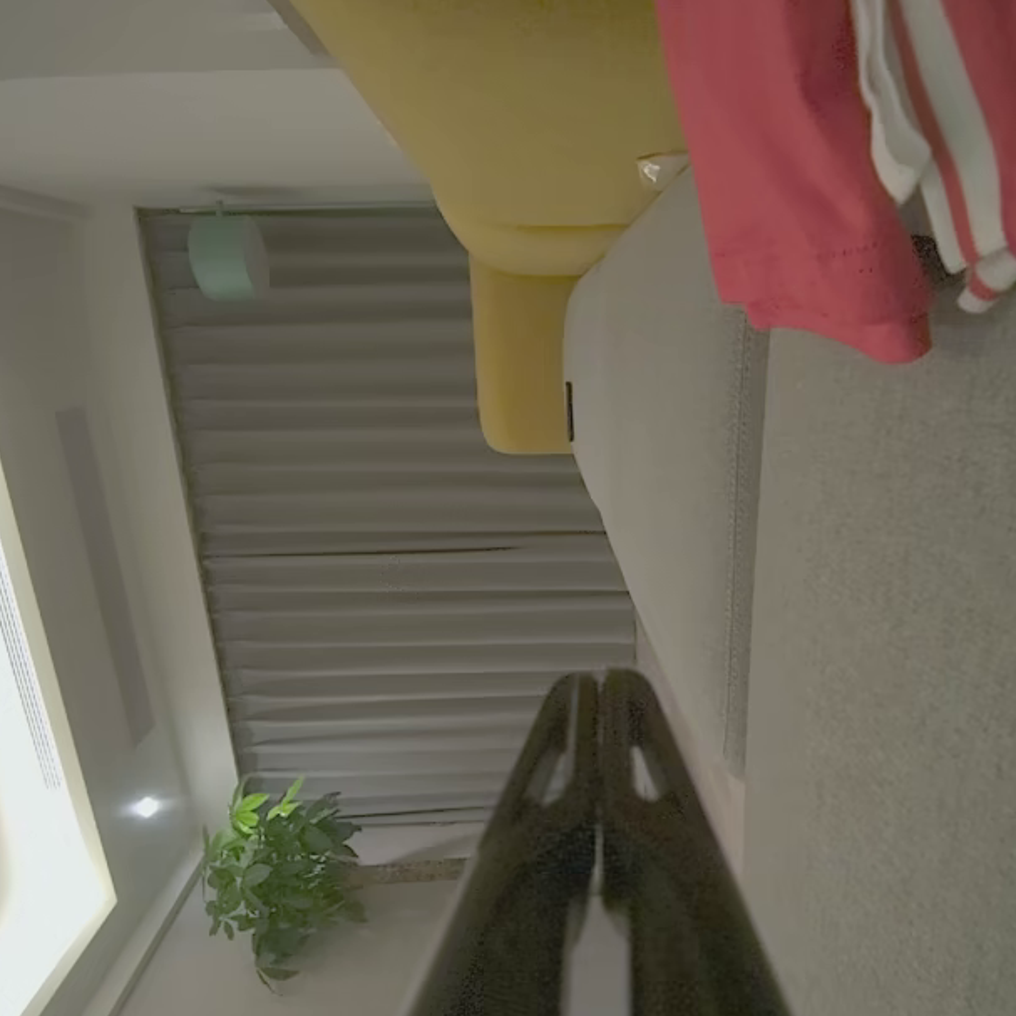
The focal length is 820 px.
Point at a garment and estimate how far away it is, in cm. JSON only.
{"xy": [792, 149], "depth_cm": 19.4}
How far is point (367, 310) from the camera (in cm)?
361.5
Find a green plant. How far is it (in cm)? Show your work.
Position in the image: (273, 867)
Endpoints: (274, 797), (285, 977)
Apparent size = sqrt((285 - 274)**2 + (977 - 797)**2) = 180 px
True size ~ 76.0 cm
Distance = focal length * true size / apparent size = 820 * 76.0 / 180 = 346.2 cm
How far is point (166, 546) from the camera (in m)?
3.81
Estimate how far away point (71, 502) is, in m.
3.39
